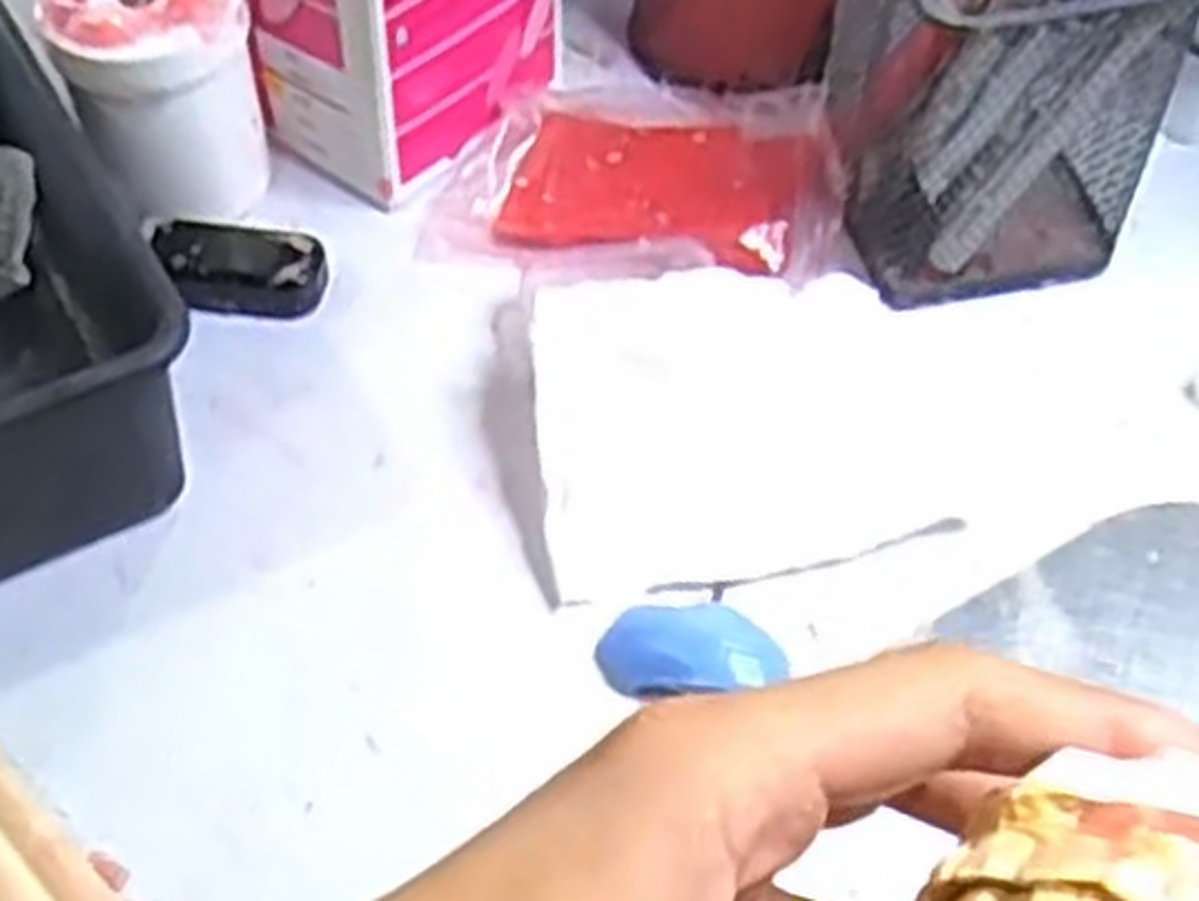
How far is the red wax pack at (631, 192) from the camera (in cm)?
44.0
